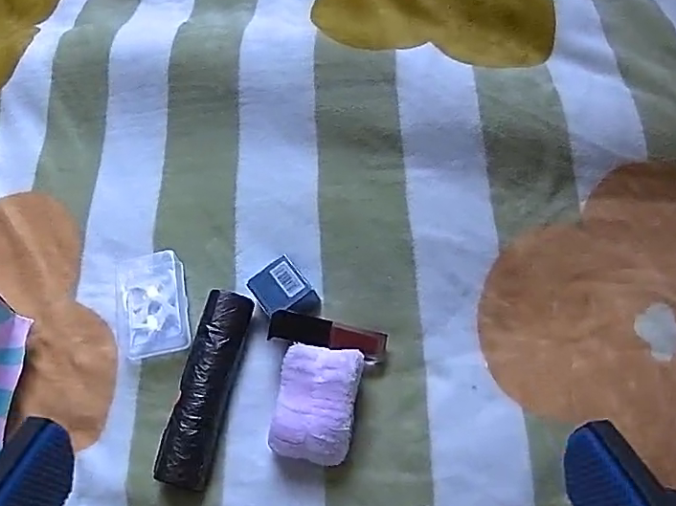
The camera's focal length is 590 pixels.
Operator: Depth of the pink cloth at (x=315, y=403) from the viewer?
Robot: 37.4cm or so.
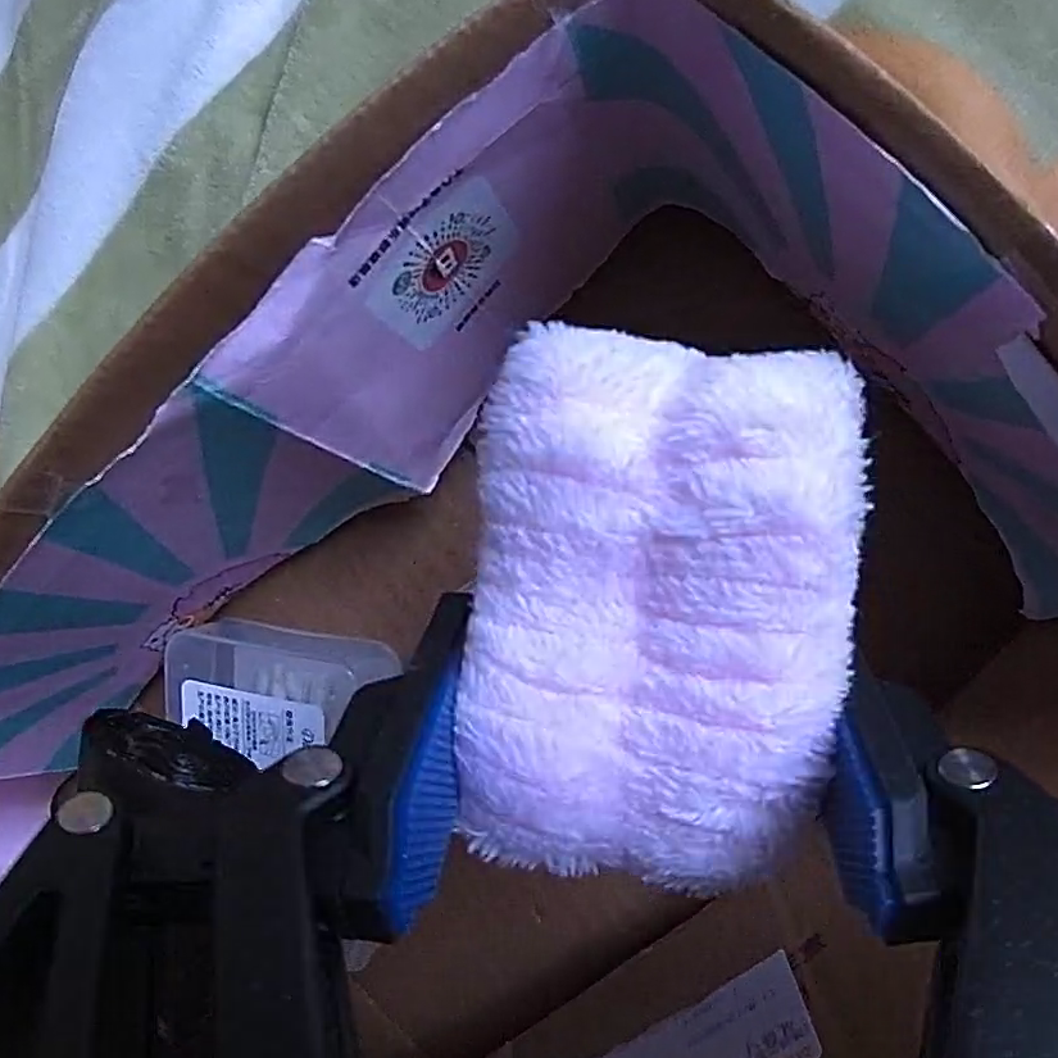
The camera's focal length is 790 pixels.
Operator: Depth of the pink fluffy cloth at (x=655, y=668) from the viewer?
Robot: 9.2cm or so.
